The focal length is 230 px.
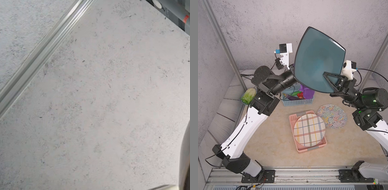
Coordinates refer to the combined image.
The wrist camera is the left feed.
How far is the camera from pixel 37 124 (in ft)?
2.547

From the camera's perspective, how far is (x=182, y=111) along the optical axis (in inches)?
24.68

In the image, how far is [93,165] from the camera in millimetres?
707

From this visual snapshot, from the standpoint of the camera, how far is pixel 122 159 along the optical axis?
2.224ft

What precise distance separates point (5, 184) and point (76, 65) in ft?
1.251

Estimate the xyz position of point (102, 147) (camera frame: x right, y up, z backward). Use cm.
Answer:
(2.6, -14.6, -70.2)

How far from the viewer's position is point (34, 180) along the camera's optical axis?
76.5 centimetres

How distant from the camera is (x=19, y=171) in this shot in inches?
30.81

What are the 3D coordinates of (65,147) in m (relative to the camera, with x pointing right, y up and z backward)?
(-0.074, -0.146, -0.741)

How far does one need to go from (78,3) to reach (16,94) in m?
0.304

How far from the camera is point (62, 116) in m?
0.752

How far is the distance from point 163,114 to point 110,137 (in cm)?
16.8

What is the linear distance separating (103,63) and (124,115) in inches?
6.30

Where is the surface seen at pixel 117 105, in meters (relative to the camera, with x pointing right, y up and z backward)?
(0.068, -0.032, -0.697)

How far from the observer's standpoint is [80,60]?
0.747m

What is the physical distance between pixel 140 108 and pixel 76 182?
273 mm

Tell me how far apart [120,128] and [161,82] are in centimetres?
17.6

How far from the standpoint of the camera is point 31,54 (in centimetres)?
76.1

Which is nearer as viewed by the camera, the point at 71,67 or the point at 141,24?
the point at 141,24

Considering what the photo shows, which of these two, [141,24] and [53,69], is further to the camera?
[53,69]

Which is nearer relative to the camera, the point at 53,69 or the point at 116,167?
the point at 116,167
